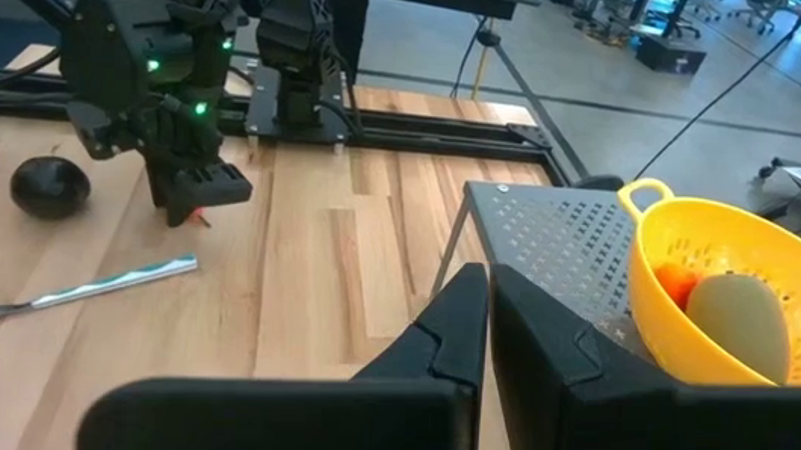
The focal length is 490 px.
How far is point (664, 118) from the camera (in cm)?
341.2
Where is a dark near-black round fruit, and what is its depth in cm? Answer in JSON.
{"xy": [49, 181], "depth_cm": 44.1}
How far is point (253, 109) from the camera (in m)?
0.643
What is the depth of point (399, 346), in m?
0.068
